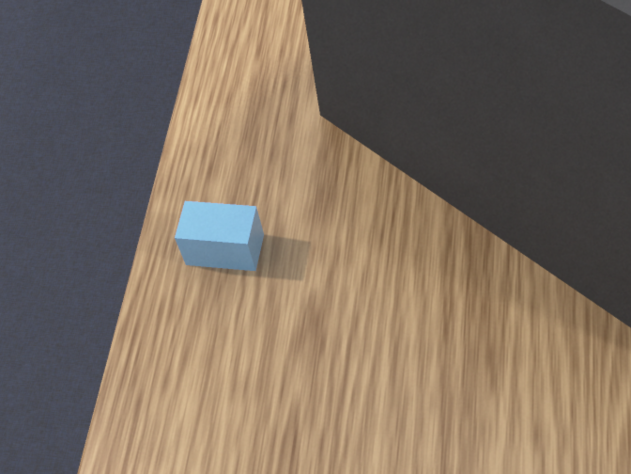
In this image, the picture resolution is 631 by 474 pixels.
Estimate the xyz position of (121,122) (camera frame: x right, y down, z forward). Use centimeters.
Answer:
(-37.1, -21.8, 192.7)

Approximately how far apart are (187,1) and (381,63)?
1.59 m

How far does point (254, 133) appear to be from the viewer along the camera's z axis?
26.78 inches

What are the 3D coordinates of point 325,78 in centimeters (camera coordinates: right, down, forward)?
(0.6, -10.1, 64.0)

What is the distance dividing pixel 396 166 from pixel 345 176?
0.03 m

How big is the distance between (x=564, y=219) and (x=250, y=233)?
0.597ft

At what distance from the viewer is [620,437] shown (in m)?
0.54

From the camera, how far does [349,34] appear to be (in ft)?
1.90

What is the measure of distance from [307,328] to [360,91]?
14.8 centimetres

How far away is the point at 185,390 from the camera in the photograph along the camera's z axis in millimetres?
581

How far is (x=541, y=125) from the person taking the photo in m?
0.50

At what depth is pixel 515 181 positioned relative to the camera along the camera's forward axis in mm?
557

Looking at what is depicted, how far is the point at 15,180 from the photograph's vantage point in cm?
187.8

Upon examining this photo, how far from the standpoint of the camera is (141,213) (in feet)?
5.92

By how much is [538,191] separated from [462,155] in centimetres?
5.4

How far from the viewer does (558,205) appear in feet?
1.78

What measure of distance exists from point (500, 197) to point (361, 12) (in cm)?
13.2

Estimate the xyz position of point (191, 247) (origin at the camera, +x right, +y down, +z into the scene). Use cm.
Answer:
(-7.5, 0.7, 60.9)
